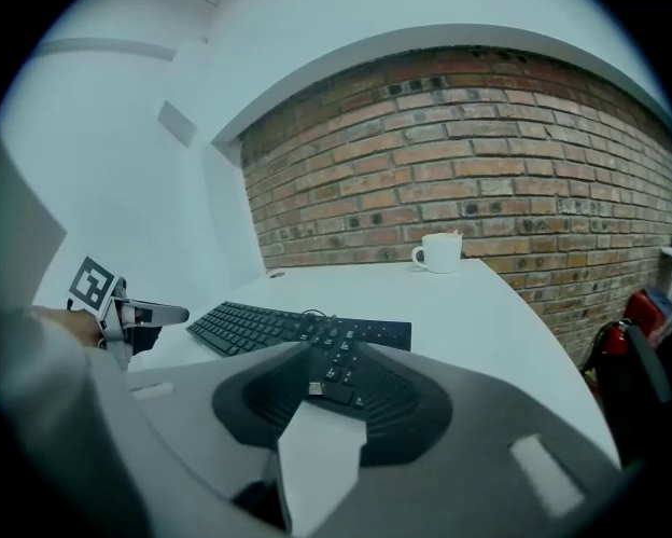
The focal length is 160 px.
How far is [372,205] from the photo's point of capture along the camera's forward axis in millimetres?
484

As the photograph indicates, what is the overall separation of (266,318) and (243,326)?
45mm

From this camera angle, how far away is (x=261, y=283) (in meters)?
0.574

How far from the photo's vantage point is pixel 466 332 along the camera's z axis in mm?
175

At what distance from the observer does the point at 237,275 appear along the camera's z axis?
66.4 centimetres

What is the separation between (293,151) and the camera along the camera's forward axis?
1.725 ft

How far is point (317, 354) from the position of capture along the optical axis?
0.177 m

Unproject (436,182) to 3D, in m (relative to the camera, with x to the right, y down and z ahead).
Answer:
(0.285, -0.243, 0.384)

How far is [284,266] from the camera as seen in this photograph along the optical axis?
0.724 meters

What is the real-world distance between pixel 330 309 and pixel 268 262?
0.560m

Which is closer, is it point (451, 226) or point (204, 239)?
point (451, 226)

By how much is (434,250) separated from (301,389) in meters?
0.388

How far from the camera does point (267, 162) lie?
0.585 meters

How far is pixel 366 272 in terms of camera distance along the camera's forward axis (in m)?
0.476

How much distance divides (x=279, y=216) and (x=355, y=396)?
2.202ft

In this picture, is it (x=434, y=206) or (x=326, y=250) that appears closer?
(x=434, y=206)

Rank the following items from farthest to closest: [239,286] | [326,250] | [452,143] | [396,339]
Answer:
[239,286] > [326,250] > [452,143] > [396,339]

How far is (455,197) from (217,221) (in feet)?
2.820

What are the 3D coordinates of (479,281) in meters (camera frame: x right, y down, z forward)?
(0.303, 0.028, 0.277)

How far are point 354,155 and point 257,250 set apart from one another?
602mm

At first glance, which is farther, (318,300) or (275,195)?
(275,195)

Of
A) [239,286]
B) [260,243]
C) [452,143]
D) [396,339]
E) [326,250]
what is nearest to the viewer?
[396,339]

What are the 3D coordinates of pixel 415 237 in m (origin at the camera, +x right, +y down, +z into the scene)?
(0.240, -0.095, 0.461)
